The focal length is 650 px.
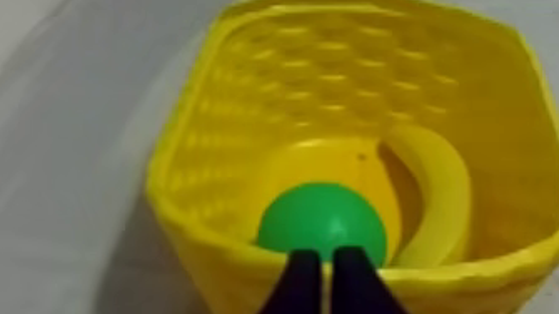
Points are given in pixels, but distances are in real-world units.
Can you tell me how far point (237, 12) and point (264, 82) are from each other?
49 mm

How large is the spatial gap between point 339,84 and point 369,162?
5.6 centimetres

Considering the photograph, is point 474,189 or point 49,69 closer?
point 474,189

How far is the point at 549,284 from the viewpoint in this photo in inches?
13.41

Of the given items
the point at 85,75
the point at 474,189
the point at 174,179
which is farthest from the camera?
the point at 85,75

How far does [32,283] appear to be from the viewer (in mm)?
371

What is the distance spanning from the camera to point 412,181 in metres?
0.408

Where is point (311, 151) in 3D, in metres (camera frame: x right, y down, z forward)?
(0.021, -0.004, 0.434)

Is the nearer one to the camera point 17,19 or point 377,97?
point 377,97

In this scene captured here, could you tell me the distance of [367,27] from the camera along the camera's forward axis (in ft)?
1.351

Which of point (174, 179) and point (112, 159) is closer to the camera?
point (174, 179)

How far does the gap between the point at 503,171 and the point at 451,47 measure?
0.088 meters

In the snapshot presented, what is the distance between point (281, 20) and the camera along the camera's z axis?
0.404m

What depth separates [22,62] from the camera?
1.955ft

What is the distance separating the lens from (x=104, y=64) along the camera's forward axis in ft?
1.882

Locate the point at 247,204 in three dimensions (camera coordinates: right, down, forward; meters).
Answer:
(-0.019, 0.029, 0.393)

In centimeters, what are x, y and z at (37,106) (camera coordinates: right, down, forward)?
(-21.0, -4.2, 53.2)

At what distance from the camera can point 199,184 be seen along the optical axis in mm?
334

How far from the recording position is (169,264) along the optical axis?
1.238ft

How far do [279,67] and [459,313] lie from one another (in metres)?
0.223

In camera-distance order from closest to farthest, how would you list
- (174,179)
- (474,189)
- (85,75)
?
(174,179)
(474,189)
(85,75)

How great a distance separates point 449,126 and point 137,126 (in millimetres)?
236

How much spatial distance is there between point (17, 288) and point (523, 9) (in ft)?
1.725
